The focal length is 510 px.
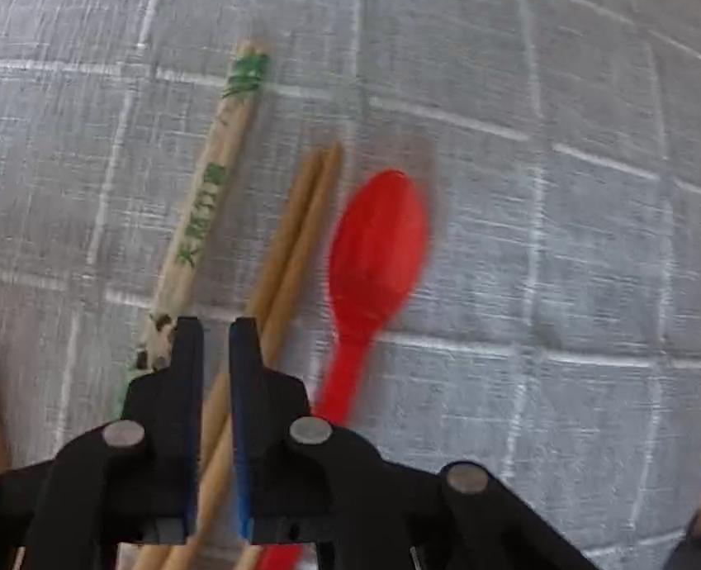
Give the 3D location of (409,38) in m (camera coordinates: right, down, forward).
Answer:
(0.024, -0.083, 0.162)

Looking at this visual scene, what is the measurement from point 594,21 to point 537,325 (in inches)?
5.22

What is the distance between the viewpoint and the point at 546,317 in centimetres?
16.4

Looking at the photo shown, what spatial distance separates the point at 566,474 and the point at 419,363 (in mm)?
74

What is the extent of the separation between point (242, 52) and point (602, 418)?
0.588 feet

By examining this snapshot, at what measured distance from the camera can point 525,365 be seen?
161mm

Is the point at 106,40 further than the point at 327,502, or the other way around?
the point at 106,40

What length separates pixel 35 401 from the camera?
127 millimetres

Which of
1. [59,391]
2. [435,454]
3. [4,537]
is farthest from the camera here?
[435,454]

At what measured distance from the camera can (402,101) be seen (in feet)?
0.522

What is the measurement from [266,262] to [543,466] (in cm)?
11.8

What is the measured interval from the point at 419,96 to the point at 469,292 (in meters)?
0.066

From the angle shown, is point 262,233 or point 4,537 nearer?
point 4,537

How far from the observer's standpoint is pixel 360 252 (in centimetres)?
14.7

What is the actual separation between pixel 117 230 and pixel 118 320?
0.027 metres

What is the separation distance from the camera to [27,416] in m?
0.126

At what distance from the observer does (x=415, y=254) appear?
151 mm

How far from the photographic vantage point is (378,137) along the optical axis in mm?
156

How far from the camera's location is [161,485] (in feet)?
0.238

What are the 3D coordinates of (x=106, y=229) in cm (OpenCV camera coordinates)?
(-7.1, -1.5, 13.5)

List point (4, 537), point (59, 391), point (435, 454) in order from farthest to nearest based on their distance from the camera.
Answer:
1. point (435, 454)
2. point (59, 391)
3. point (4, 537)

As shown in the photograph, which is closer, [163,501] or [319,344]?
[163,501]

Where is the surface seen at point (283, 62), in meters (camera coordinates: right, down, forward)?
(-0.019, -0.071, 0.151)
